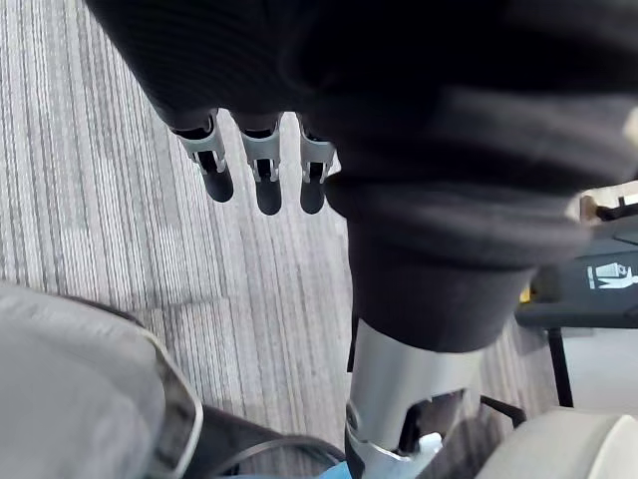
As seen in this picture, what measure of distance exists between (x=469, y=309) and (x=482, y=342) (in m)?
0.015

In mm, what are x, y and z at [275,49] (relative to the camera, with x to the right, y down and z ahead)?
(-11, -41, 63)

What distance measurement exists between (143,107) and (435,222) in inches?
19.82

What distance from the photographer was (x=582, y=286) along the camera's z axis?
96.0cm

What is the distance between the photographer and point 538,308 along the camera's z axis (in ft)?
3.175

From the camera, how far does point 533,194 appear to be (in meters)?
0.060

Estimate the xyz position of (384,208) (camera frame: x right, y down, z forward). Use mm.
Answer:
(12, -9, 64)

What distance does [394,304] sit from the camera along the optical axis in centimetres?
7.5

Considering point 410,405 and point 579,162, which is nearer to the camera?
point 579,162

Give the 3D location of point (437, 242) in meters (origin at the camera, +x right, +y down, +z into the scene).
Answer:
(0.023, -0.001, 0.063)

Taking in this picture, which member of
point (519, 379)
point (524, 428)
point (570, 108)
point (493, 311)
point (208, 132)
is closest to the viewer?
point (570, 108)

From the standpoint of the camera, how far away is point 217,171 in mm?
148

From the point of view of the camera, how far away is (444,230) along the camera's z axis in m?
0.062

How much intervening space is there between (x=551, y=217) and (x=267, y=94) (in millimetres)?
71

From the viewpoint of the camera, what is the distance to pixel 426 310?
0.237 ft

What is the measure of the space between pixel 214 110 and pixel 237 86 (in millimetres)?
38

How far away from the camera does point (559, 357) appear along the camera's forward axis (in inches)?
40.45

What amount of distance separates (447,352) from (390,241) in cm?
3.4

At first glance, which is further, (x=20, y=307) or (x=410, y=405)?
(x=20, y=307)

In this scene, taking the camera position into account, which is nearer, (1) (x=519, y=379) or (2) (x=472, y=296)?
(2) (x=472, y=296)

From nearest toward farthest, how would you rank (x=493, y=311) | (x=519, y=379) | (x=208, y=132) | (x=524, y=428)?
(x=493, y=311)
(x=208, y=132)
(x=524, y=428)
(x=519, y=379)

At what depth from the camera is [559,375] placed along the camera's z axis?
1.020m

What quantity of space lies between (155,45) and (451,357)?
103 mm
